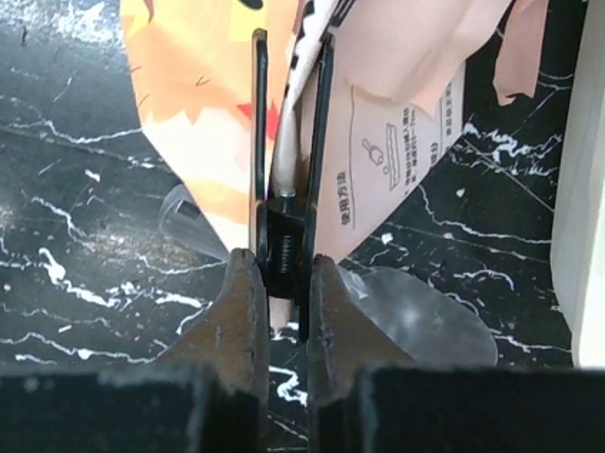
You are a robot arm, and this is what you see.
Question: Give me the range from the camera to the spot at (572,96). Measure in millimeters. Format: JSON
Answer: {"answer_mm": 287}

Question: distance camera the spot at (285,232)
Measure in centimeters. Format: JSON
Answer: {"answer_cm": 13.4}

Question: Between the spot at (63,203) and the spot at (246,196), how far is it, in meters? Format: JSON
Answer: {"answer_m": 0.156}

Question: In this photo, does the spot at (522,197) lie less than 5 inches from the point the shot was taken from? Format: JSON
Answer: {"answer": false}

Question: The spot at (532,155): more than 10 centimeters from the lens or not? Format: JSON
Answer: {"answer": true}

